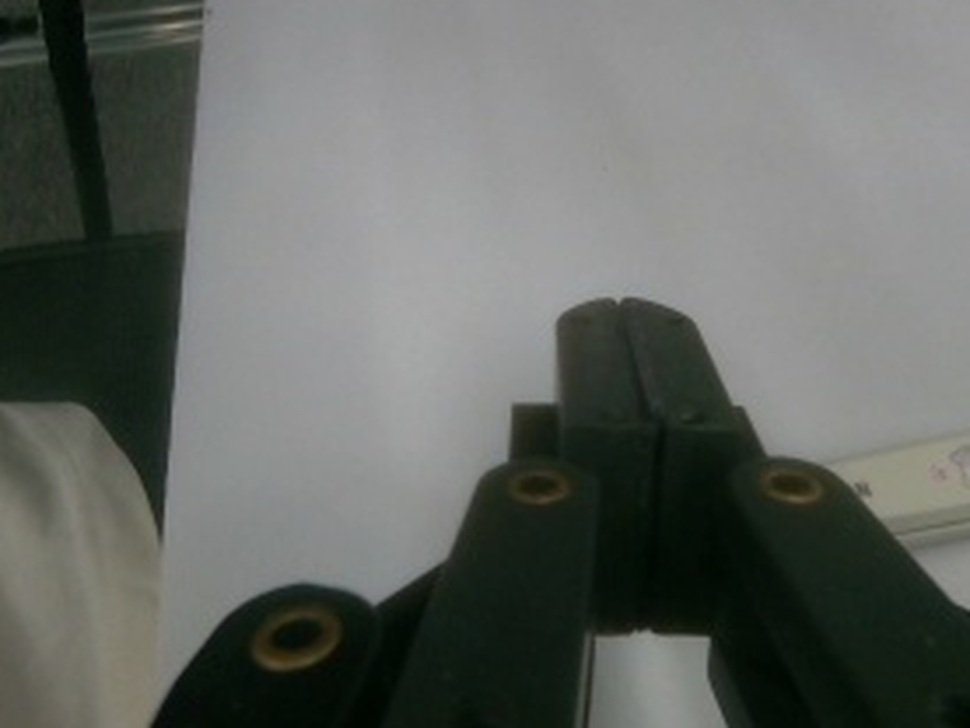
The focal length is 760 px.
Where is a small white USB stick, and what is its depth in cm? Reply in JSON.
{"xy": [943, 481], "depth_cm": 12.2}
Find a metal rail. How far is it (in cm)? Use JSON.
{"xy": [26, 47], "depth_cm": 103.5}
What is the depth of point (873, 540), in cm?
6.1
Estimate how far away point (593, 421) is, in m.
0.08
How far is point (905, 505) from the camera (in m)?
0.12
